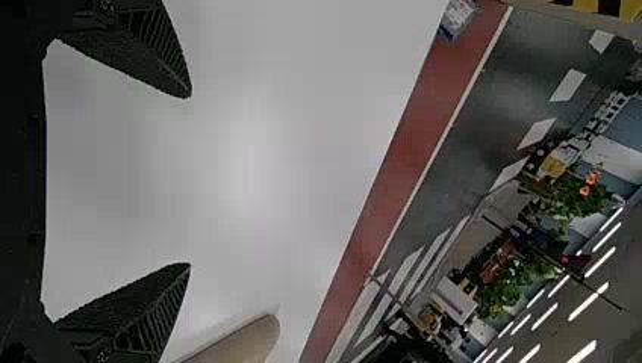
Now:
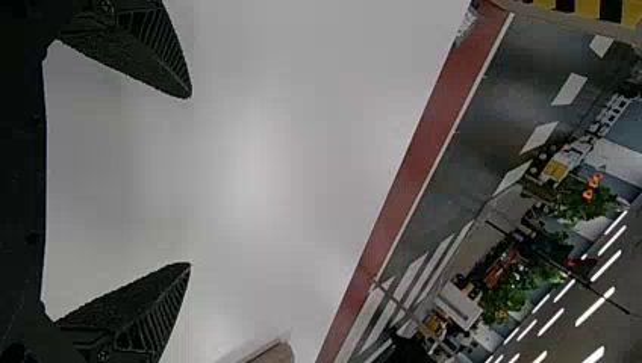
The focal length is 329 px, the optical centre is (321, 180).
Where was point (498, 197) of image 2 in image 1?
[495, 193]
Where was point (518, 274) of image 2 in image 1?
[514, 270]
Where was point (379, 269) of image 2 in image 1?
[374, 262]
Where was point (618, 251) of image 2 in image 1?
[612, 248]
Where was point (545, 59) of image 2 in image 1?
[544, 54]
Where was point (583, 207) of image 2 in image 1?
[580, 204]
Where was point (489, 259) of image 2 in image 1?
[485, 254]
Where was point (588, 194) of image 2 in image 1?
[584, 191]
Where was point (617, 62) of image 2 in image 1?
[616, 59]
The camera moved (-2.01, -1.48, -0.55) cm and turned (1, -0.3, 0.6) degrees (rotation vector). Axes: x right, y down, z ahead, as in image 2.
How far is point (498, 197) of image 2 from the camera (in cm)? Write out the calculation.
Same point in image 1: (495, 193)
Lens distortion: small
Corrected for the turn = (495, 193) rotated by (-1, 0.3, -0.6) degrees = (498, 197)
Parallax in x = 498 - 498 = 0 px, too small to triangulate
Depth by eye ≈ 629.9 cm
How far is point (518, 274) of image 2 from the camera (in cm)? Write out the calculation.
Same point in image 1: (514, 270)
Lens distortion: small
Corrected for the turn = (514, 270) rotated by (-1, 0.3, -0.6) degrees = (518, 274)
Parallax in x = 518 - 518 = 0 px, too small to triangulate
Depth by eye ≈ 995.7 cm
